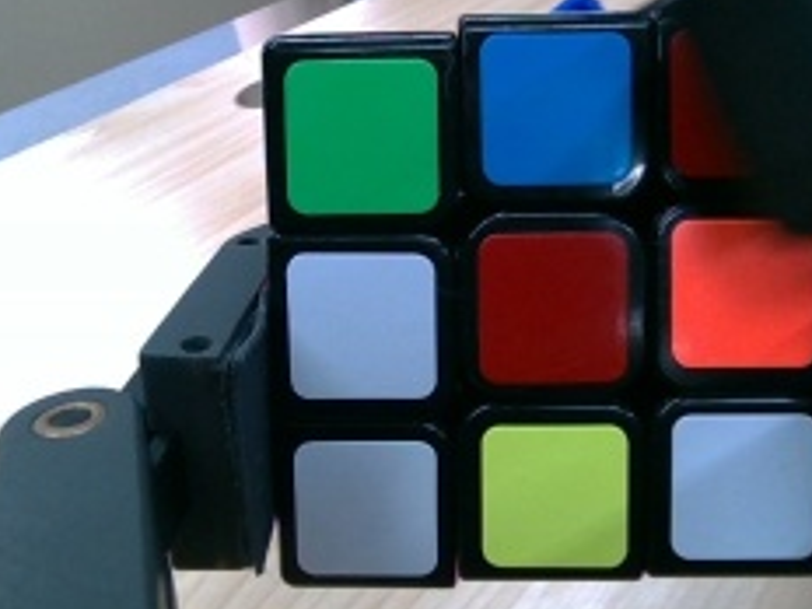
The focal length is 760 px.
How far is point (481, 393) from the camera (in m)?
0.085
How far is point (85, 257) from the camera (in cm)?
34.7
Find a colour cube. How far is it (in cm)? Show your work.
Location: (551, 383)
Edge pixels: (545, 14), (554, 574)
Size in the image = √((554 - 545)² + (574 - 14)²) = 560 px
Real size ≈ 6.0 cm
Depth = focal length · real size / size in the image = 760 · 6.0 / 560 = 8.1 cm
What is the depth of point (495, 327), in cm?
8.3
